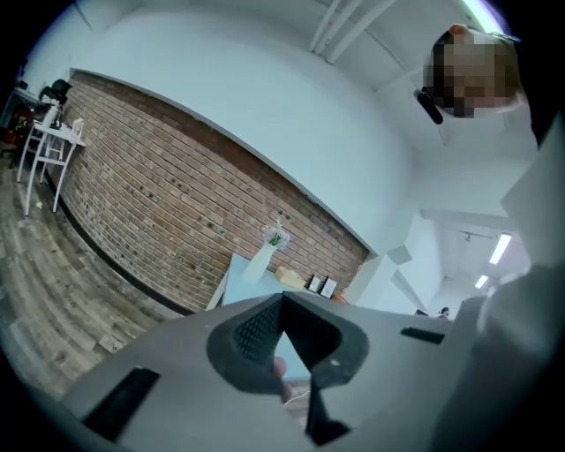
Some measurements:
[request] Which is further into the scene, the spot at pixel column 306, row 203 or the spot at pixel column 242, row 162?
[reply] the spot at pixel column 306, row 203
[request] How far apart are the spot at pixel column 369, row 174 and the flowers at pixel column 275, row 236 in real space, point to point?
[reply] about 43.1 inches
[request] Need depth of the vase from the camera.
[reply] about 26.5 inches
